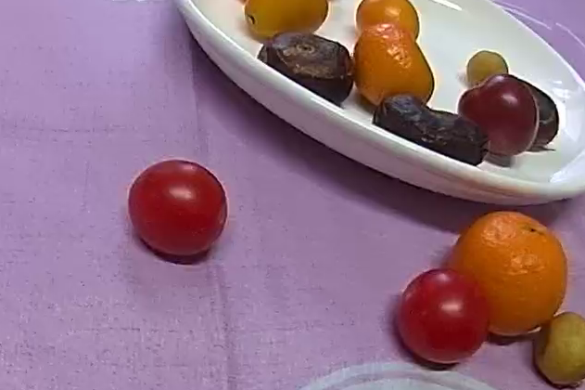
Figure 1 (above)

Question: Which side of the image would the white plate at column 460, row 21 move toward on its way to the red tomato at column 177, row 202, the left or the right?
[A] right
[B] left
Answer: B

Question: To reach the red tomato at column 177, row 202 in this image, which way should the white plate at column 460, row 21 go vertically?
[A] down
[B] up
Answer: A

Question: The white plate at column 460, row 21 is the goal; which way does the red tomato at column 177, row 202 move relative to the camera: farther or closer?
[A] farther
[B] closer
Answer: A

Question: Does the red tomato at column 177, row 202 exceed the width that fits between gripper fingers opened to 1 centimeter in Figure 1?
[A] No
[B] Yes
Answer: B

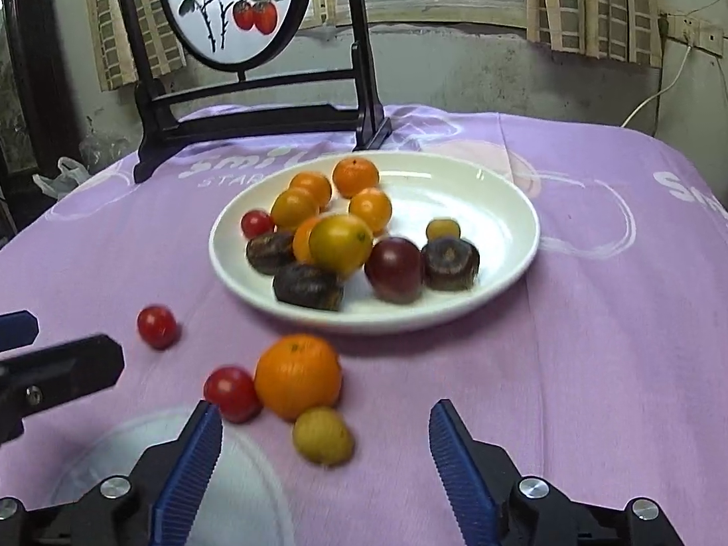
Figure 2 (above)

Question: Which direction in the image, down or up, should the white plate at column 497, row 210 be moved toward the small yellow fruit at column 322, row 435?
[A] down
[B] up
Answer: A

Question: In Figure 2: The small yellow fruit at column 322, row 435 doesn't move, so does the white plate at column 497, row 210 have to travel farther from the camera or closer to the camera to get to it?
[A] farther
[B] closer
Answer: B

